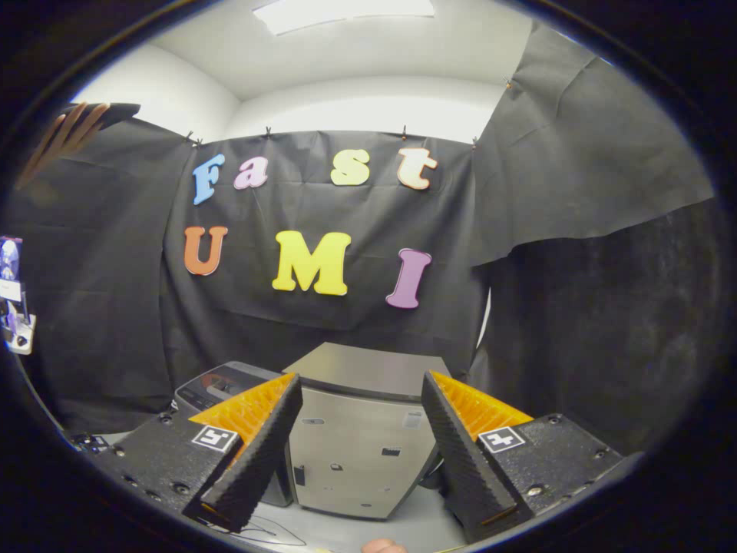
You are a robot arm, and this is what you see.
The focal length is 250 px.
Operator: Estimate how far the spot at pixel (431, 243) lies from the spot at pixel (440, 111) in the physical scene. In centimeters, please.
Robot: 89 cm
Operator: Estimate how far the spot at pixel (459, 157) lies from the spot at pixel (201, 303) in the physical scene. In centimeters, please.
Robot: 166 cm
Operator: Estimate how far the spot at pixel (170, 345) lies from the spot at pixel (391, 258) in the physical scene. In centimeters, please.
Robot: 145 cm
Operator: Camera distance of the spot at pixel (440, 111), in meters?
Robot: 1.03 m
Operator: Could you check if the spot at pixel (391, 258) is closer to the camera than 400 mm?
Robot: no
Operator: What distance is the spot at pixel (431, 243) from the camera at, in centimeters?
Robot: 107 cm
